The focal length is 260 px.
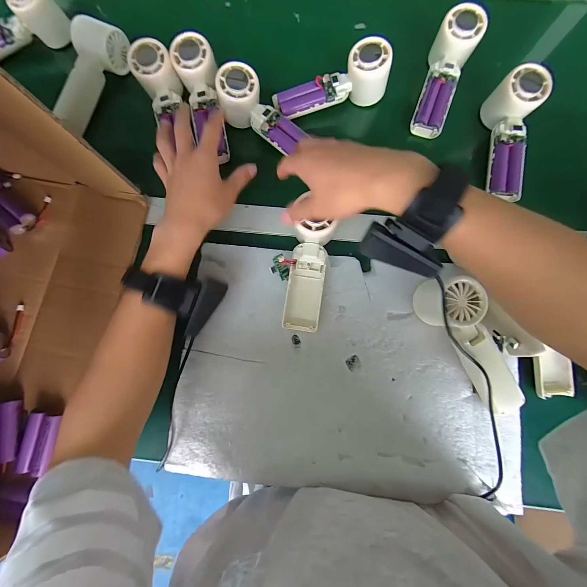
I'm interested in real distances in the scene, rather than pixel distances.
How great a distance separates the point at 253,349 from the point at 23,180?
16.11 inches

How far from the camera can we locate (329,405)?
312mm

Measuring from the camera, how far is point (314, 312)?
318mm

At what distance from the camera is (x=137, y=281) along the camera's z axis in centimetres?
25.1

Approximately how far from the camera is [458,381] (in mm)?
312

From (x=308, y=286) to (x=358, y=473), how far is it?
0.221 m

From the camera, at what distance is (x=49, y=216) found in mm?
358

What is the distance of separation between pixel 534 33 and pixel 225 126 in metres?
0.585

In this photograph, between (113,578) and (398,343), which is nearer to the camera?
(113,578)

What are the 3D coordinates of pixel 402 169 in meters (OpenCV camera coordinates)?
(0.078, -0.089, 0.186)

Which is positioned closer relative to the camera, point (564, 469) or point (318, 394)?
point (564, 469)

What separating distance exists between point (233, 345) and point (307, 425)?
0.420ft

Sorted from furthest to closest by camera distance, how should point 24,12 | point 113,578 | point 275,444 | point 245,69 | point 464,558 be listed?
point 24,12 → point 245,69 → point 275,444 → point 464,558 → point 113,578

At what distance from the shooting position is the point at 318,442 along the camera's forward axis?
0.303m

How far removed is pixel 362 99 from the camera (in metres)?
0.379

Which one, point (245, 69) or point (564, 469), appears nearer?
point (564, 469)

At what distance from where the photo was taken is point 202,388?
0.310 metres

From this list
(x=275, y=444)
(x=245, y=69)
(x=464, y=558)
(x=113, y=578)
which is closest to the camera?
(x=113, y=578)

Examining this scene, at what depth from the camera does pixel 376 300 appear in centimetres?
33.1

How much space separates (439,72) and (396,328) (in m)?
0.364

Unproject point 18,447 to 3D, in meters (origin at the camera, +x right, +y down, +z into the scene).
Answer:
(-0.314, 0.176, 0.297)

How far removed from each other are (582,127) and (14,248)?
1125 millimetres

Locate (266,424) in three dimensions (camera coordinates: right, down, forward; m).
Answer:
(-0.032, 0.155, 0.309)
